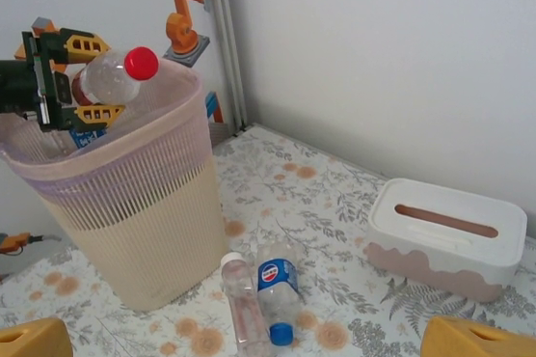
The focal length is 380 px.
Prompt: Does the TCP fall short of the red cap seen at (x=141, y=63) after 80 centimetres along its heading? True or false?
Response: false

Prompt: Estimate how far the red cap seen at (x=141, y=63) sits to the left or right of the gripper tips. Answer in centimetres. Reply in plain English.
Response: The horizontal offset in the image from the tool tip to the red cap seen at (x=141, y=63) is 10.3 centimetres left.

